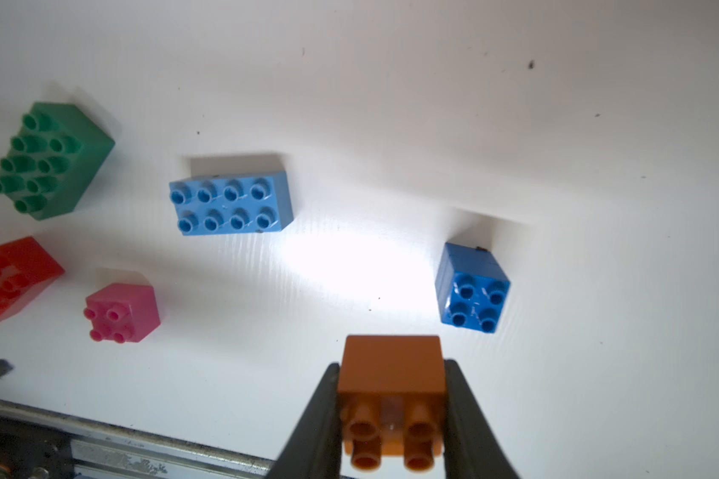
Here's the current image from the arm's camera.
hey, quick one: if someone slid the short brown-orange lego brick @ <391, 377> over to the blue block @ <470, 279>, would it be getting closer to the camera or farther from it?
Farther

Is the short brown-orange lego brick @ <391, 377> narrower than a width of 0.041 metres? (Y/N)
Y

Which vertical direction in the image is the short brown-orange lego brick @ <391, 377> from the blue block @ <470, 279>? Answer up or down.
Down

